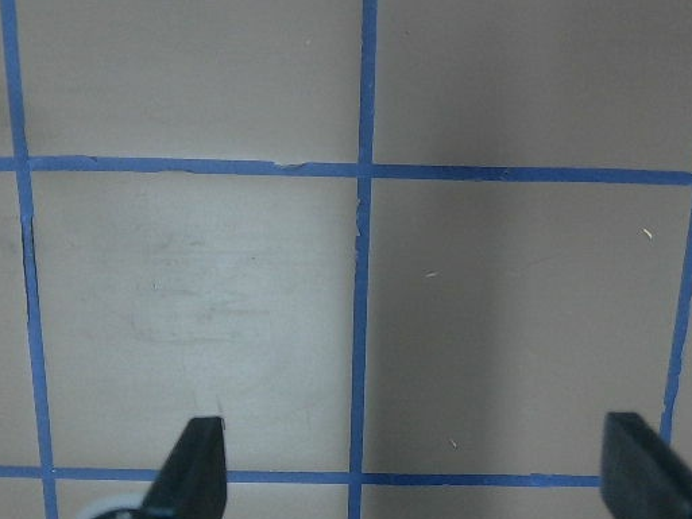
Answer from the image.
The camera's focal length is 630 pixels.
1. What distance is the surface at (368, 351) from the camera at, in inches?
18.4in
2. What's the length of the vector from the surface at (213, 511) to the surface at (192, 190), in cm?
33.7cm
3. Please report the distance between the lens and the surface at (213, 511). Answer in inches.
5.3in
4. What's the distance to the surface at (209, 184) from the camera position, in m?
0.444m
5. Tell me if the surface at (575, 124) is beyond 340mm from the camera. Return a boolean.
true
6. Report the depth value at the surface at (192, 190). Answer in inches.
17.5in
